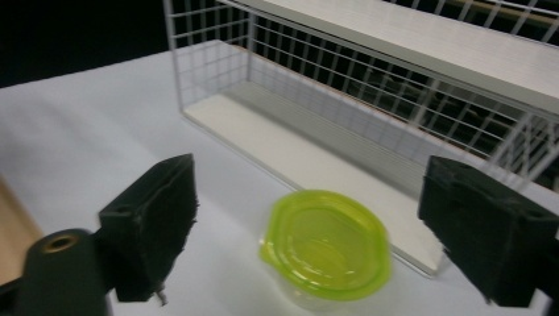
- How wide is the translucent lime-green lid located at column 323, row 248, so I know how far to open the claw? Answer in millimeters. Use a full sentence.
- The breadth of the translucent lime-green lid located at column 323, row 248 is about 103 mm.
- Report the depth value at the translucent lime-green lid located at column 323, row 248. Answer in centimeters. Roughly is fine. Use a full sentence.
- The z-distance from the camera to the translucent lime-green lid located at column 323, row 248 is 24 cm.
